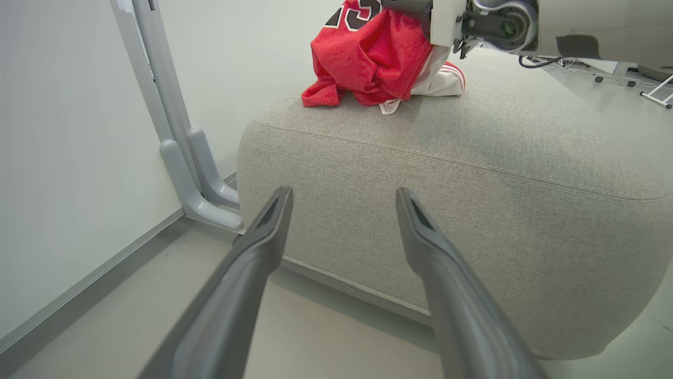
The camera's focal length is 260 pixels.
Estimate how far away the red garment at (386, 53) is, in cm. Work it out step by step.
Actual size ≈ 13.8 cm
Edge pixels: (312, 53), (429, 53)
Apparent size = 429 − 312 = 117 px
Distance = focal length × actual size / apparent size = 260 × 13.8 / 117 = 30.7 cm
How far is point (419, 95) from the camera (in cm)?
33.7
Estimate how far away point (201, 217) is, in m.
0.542
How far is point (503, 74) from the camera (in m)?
0.446
